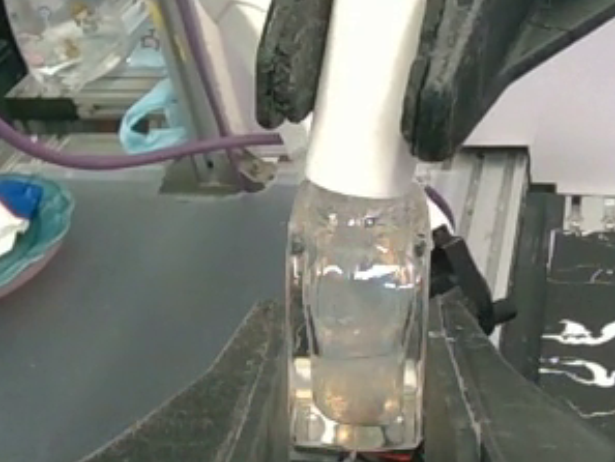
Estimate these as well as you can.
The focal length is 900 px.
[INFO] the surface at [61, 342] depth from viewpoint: 74.8 centimetres
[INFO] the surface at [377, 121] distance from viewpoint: 12.1 centimetres
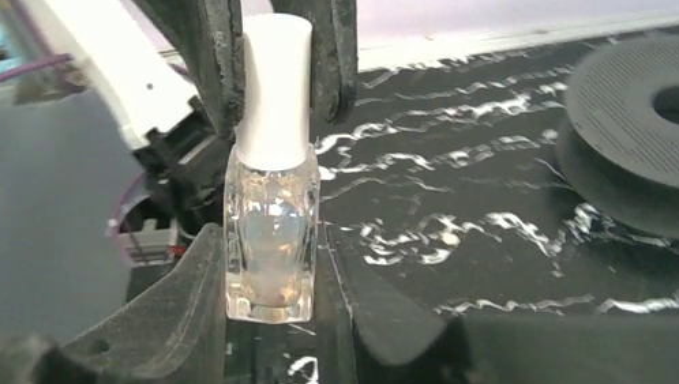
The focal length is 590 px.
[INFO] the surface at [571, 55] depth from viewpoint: 70.3 centimetres
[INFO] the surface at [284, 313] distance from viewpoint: 13.3 centimetres
